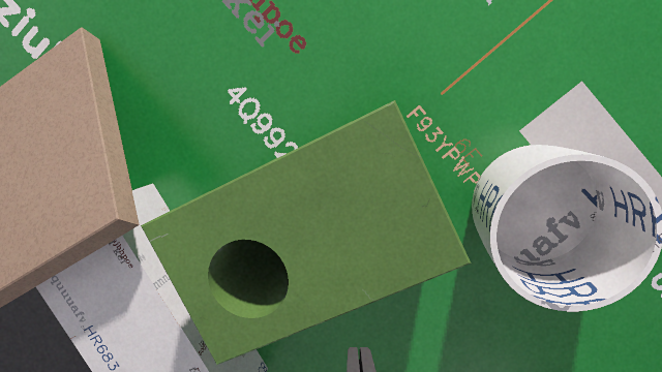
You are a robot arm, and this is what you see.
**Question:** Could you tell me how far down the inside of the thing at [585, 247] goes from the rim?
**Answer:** 1.5 in

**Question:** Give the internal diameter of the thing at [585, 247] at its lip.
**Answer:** 1.8 in

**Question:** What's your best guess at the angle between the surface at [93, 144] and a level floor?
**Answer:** 31 degrees

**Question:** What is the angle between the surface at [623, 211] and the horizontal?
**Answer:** 89 degrees

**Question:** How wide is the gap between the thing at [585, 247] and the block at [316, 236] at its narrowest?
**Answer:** 0.5 in

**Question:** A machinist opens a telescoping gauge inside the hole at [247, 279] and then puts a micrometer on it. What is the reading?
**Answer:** 0.8 in

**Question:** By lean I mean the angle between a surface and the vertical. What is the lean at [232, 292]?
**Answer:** 0 degrees

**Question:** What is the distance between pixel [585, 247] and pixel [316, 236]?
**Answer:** 4.6 in

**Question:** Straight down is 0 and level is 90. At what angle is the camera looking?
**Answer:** 13 degrees

